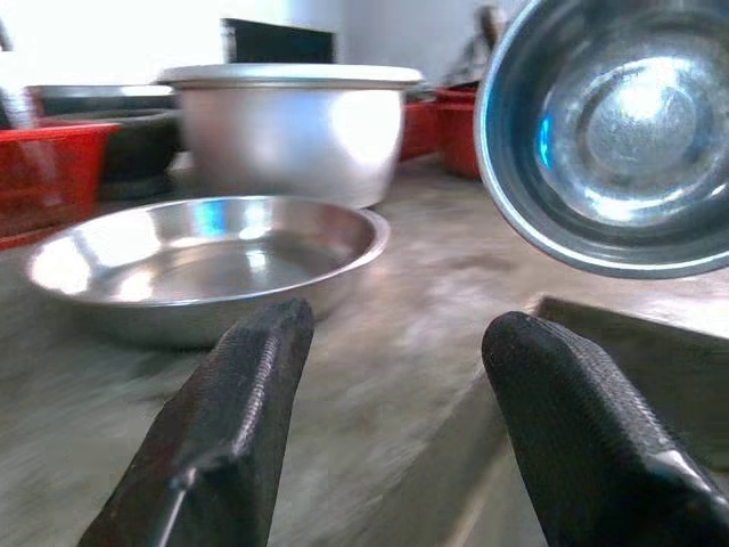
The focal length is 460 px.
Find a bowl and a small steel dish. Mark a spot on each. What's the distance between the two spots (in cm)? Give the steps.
Bowl: pixel (292, 130), depth ≈ 36.5 cm
Small steel dish: pixel (165, 274), depth ≈ 27.7 cm
Offset in the image plane ≈ 12.9 cm
Depth offset = 36.5 - 27.7 = 8.8 cm
Straight-line distance = √(offset in the image plane² + depth offset²) = √(12.9² + 8.8²) = 15.6 cm
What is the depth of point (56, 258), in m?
0.23
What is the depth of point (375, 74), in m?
0.36
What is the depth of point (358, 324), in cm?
23.3
